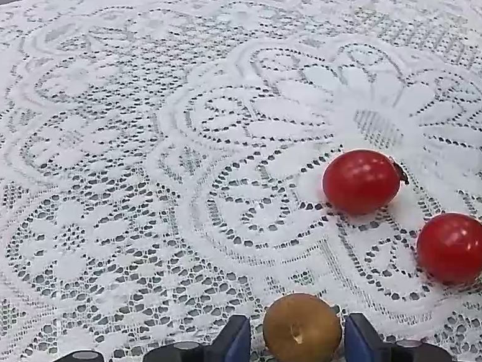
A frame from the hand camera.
[INFO] estimated depth of the round red tomato at (362, 183): 8 in.
[INFO] estimated depth of the small brown round fruit at (303, 331): 6 in.
[INFO] estimated depth of the smooth red tomato at (451, 244): 7 in.
